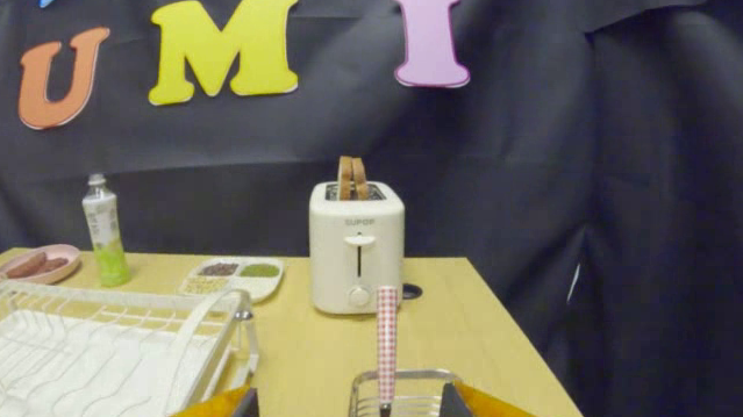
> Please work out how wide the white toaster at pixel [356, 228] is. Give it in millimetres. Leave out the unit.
116
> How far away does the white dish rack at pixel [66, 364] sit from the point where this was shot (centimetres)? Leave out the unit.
31.2
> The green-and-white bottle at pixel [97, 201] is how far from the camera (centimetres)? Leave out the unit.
51.4
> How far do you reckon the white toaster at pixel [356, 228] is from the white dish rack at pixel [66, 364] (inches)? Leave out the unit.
15.8
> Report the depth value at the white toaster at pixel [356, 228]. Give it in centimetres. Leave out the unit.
45.2
